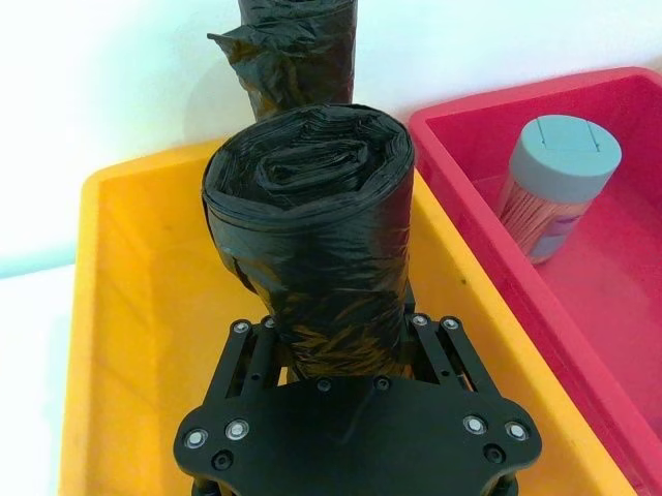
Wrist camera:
Work out which of point x=262, y=457 and point x=117, y=260 is closer to the camera. Answer in JSON.
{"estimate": "point x=262, y=457"}

Measure the straight-line distance from point x=33, y=345 to point x=30, y=102. I need it in centimeters. Answer in JSON.
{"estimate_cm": 14.1}

Depth-wise, how much farther is point x=33, y=345 than point x=28, y=119 in centimeters? Answer in JSON.
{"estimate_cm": 3.5}

Estimate the camera's range to point x=622, y=200. I need it in centimeters. Answer in JSON.
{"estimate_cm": 29.4}

How long would a straight line from point x=117, y=260 to point x=81, y=184 be in centimeters? Answer in JSON.
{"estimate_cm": 6.3}

In terms of distance from the camera, by what margin does point x=81, y=184 exceed point x=30, y=102 in centimeters? Answer in JSON.
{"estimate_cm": 4.5}

